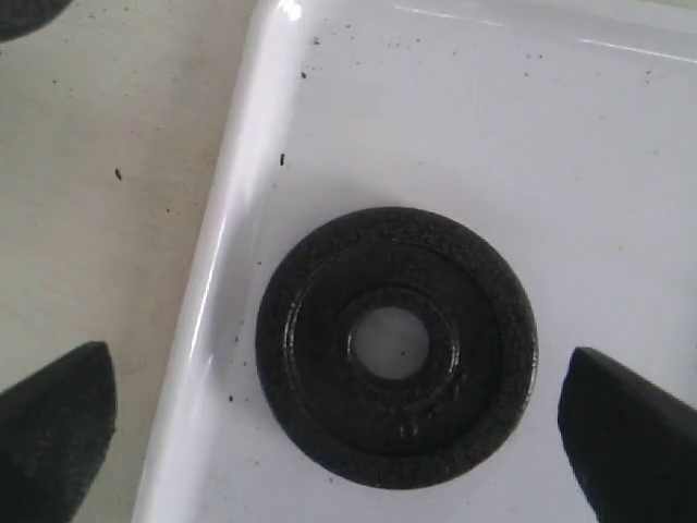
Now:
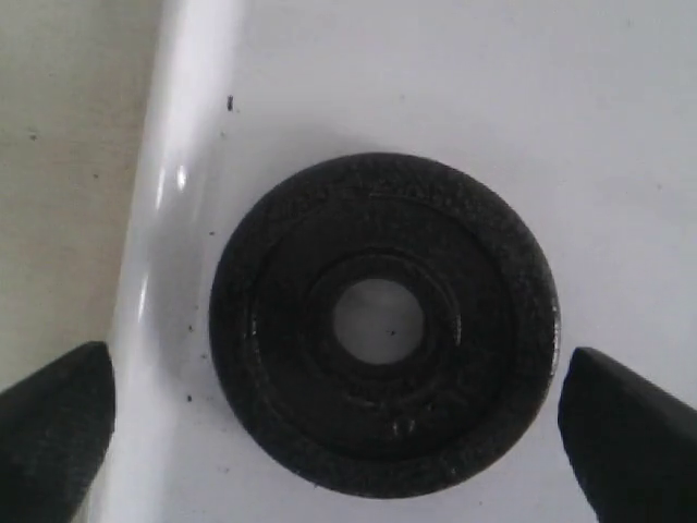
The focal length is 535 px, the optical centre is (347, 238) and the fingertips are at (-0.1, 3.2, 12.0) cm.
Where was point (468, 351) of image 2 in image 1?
[464, 371]
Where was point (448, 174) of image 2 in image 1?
[454, 228]
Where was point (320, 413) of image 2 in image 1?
[342, 410]
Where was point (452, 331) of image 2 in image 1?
[452, 354]
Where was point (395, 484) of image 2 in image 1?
[401, 477]
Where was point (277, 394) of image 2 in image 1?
[307, 396]
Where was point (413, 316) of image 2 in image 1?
[420, 340]
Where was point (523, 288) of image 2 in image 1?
[509, 322]
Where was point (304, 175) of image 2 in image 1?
[341, 221]
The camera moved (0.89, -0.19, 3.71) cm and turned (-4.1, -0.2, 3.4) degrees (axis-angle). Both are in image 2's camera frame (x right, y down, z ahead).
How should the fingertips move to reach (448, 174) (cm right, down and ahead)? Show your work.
In image 1: (454, 228)
Lens distortion: small
With the camera's turn undone = (454, 228) rotated by (4.1, 0.2, -3.4) degrees = (454, 183)
Shift in y = 183 - 174 = 9 px, too small to triangulate
Depth ~ 13.2 cm
Right of the camera = (x - centre x) * depth / focal length = (448 - 347) * 13.2 / 535 = 2.5 cm
Down from the camera = (y - centre y) * depth / focal length = (174 - 238) * 13.2 / 535 = -1.6 cm
From the fingertips = (right, down, depth) - fingertips = (2.5, -1.6, 13.2) - (-0.1, 3.2, 12.0) = (2.6, -4.8, 1.2) cm
Between the fingers? no
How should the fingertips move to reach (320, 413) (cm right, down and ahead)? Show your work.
In image 1: (342, 410)
Lens distortion: small
With the camera's turn undone = (342, 410) rotated by (4.1, 0.2, -3.4) degrees = (353, 369)
Shift in y = 369 - 413 = -44 px
Pixels from centre = 369 - 238 = 131 px
Depth = (focal length * move down - pixels from centre * move ahead) / shift = (535 * (-0.19) - 131 * 3.71) / (-44) = (-101.65 - 486.01) / (-44) = -587.66 / (-44) = 13.4 cm
Right of the camera = (x - centre x) * depth / focal length = (320 - 347) * 13.4 / 535 = -0.7 cm
Down from the camera = (y - centre y) * depth / focal length = (413 - 238) * 13.4 / 535 = 4.4 cm
From the fingertips = (right, down, depth) - fingertips = (-0.7, 4.4, 13.4) - (-0.1, 3.2, 12.0) = (-0.6, 1.2, 1.4) cm
Between the fingers? maybe
